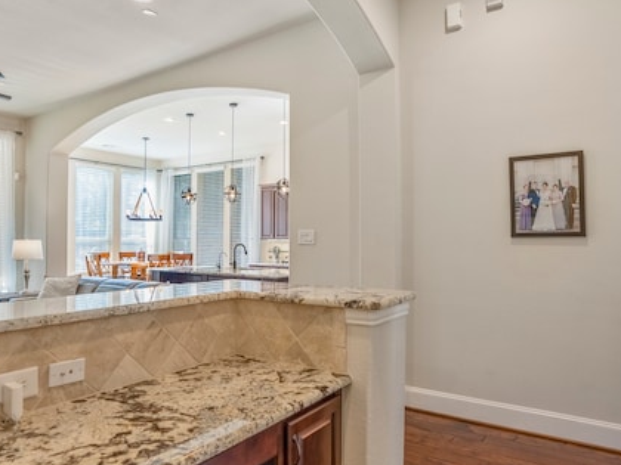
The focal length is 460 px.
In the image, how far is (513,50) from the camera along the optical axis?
114 inches

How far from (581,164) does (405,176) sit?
1.07m

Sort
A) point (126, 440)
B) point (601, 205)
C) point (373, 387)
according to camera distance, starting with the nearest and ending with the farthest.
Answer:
point (126, 440) < point (373, 387) < point (601, 205)

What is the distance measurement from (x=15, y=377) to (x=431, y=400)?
2650 mm

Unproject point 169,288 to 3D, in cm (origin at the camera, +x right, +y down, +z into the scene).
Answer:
(-57, 23, 184)

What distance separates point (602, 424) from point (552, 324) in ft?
2.00

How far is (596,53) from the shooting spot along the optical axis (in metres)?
2.65

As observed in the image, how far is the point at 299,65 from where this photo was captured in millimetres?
3654

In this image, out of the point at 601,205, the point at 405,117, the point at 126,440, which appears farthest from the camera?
the point at 405,117

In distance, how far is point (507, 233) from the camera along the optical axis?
9.44 ft

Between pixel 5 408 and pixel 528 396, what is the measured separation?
9.08 ft

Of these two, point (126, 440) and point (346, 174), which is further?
point (346, 174)

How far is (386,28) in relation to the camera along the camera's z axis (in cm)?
312

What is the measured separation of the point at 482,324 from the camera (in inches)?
116

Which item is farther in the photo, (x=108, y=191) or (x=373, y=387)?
(x=108, y=191)

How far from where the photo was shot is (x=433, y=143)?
314cm

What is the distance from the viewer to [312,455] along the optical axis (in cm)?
134

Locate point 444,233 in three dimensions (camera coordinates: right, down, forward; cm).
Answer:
(91, 2, 309)

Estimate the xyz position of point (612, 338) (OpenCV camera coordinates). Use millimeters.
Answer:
(1720, 609, 2560)

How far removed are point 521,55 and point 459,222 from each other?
1089 mm

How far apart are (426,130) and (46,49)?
139 inches

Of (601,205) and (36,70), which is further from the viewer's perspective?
(36,70)

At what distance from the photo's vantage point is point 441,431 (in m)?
2.79
